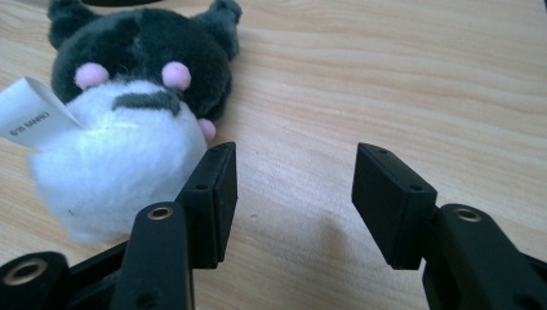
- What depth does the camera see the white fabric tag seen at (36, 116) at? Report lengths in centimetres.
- I'd estimate 7.0 cm.
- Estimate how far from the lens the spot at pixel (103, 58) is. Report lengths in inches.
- Roughly 3.9 in.
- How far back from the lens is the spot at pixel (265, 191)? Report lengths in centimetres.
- 12.5 cm from the camera.
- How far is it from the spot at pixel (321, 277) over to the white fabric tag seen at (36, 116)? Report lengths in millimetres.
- About 104 mm, straight-line.
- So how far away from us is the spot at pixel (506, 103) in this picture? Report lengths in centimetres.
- 15.6 cm.
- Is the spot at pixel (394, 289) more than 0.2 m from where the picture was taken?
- No.
